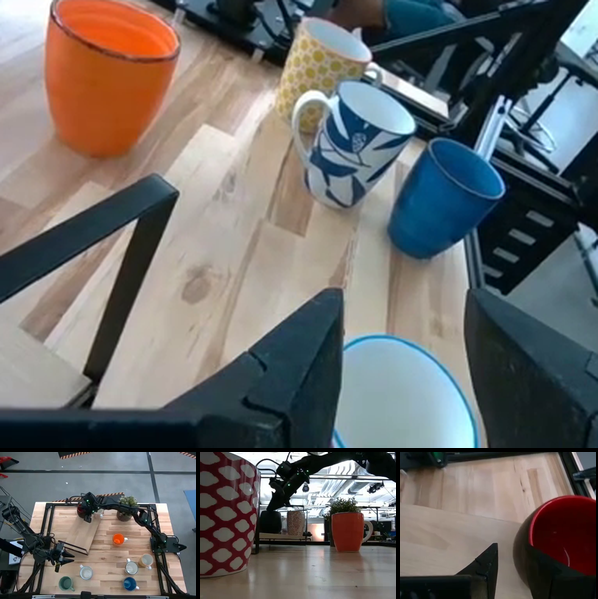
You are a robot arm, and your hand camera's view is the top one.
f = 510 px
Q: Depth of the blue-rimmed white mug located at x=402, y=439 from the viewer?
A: 23.0cm
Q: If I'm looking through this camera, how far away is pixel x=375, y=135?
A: 44.9cm
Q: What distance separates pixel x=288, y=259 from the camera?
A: 43.9cm
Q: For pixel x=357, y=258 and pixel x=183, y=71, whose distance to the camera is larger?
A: pixel x=183, y=71
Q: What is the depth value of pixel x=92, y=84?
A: 37.8cm
